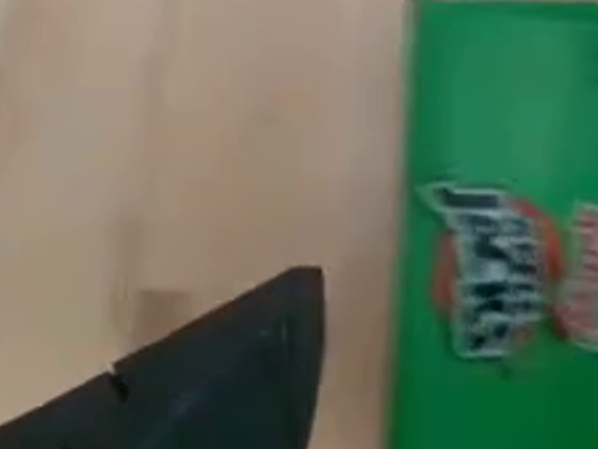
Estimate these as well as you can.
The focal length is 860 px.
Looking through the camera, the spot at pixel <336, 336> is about 22.2 centimeters away.
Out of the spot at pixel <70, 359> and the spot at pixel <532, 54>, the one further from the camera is the spot at pixel <70, 359>.
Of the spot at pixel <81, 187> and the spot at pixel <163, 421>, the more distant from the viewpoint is the spot at pixel <81, 187>.
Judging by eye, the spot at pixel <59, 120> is 24.1 centimeters from the camera.
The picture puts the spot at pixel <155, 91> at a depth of 23.8 centimeters.
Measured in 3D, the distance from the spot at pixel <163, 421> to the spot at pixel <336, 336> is 15.5 centimeters.
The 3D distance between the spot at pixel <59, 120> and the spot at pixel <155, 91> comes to 2.5 centimeters.
